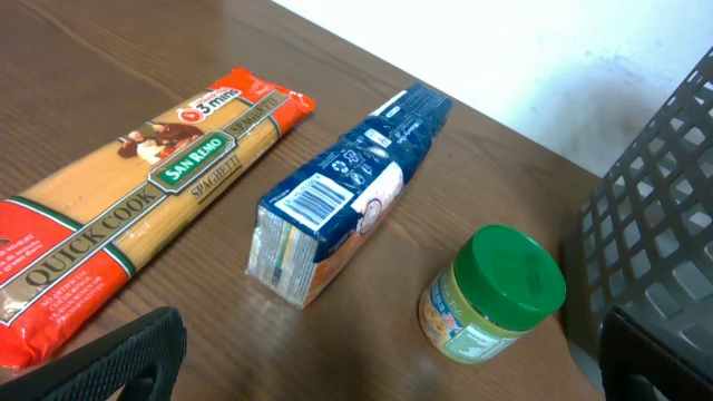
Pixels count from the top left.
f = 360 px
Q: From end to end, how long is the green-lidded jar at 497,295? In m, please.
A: It's about 0.10 m long.
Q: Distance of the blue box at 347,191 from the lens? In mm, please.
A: That's 239 mm.
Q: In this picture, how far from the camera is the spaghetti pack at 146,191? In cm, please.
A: 24 cm from the camera.
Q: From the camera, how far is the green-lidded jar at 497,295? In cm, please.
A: 21 cm or so.
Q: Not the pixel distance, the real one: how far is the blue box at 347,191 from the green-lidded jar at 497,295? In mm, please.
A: Around 112 mm.
